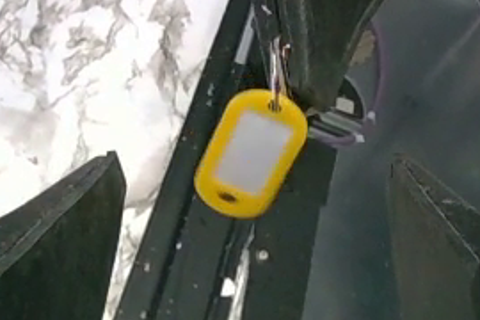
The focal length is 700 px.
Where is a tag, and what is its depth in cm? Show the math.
Pixel: (256, 141)
Endpoints: (214, 135), (287, 172)
Span in the image = sqrt((287 - 214)^2 + (172 - 135)^2) = 82 px
Real span ≈ 2.2 cm
Depth = focal length * real span / span in the image = 700 * 2.2 / 82 = 18.8 cm
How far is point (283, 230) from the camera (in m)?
0.639
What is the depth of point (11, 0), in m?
0.663
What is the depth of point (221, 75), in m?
0.708
